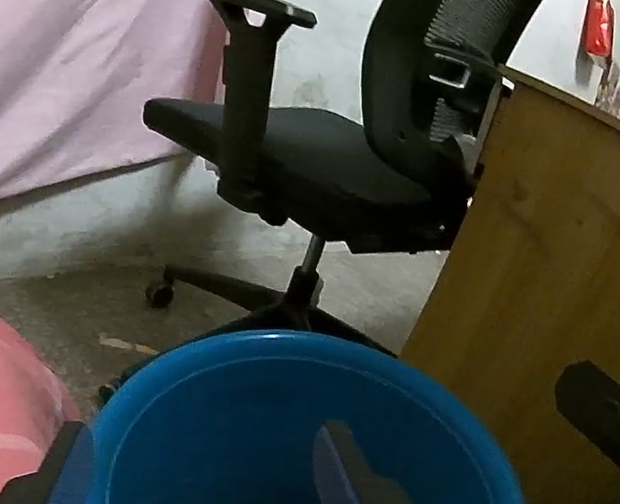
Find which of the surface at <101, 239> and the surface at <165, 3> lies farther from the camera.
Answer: That would be the surface at <101, 239>.
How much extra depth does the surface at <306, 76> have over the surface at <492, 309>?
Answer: I'd say 62.5 centimeters.
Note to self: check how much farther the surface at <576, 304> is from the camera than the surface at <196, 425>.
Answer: 19.9 centimeters farther.
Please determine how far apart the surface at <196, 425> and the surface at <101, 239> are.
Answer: Just about 88.9 centimeters.
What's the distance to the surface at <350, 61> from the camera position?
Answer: Around 128.7 centimeters.
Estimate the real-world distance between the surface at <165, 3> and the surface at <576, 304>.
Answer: 90.1 centimeters
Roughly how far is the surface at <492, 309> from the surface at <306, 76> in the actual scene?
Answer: 84.1 centimeters
